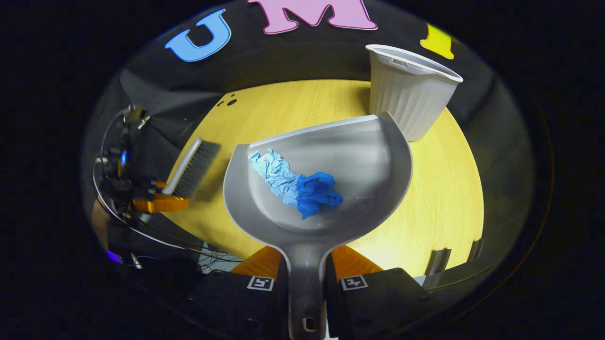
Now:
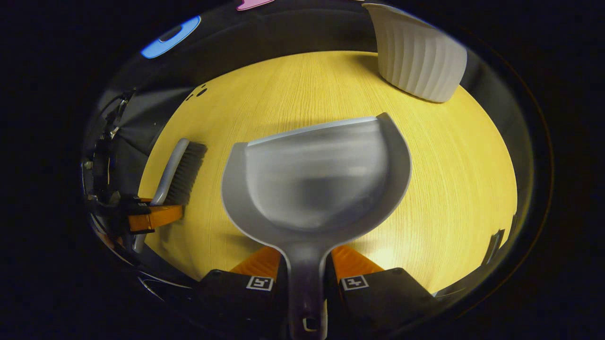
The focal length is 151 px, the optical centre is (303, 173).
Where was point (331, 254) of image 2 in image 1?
on the gripper
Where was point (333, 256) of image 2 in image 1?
on the gripper
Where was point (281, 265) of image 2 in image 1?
on the gripper
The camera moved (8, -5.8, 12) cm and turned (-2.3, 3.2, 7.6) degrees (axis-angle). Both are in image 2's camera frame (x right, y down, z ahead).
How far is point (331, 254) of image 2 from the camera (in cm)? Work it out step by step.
Same point in image 1: it moves with the camera, so can't triangulate
Depth by eye: about 10.5 cm
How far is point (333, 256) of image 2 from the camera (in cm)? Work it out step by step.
Same point in image 1: it moves with the camera, so can't triangulate
Depth by eye: about 10.1 cm
